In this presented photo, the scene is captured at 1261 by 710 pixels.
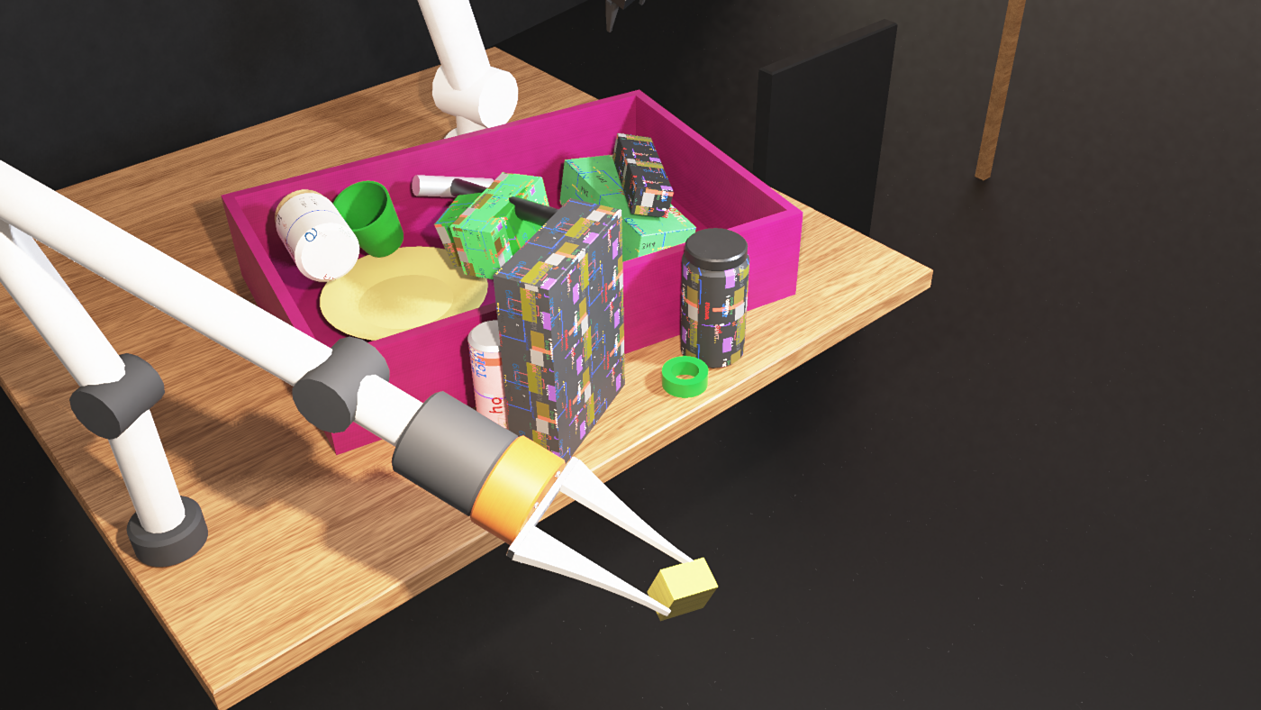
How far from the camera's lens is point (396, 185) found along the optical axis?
1529 millimetres

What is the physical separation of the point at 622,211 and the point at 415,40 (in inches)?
113.76

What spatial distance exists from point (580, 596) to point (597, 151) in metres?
0.965

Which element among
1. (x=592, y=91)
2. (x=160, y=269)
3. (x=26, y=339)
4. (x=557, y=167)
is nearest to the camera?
(x=160, y=269)

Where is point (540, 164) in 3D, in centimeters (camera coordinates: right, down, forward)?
(-12.7, -27.0, 162.5)

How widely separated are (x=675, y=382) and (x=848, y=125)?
1.575m

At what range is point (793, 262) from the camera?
1418 millimetres

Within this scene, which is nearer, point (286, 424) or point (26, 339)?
point (286, 424)

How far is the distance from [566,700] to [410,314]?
94.0 centimetres

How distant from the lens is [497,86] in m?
1.650

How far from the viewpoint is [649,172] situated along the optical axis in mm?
1447

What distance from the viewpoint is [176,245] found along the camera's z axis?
1.563 meters

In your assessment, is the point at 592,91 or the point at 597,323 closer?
the point at 597,323

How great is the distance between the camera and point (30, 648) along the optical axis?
85.14 inches

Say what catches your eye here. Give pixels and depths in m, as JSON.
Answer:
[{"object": "box", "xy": [487, 232], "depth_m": 1.344}]

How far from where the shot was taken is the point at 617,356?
1.267m

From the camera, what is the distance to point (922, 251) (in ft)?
10.541

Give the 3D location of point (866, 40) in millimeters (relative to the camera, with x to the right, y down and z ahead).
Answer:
(531, -707, 2573)
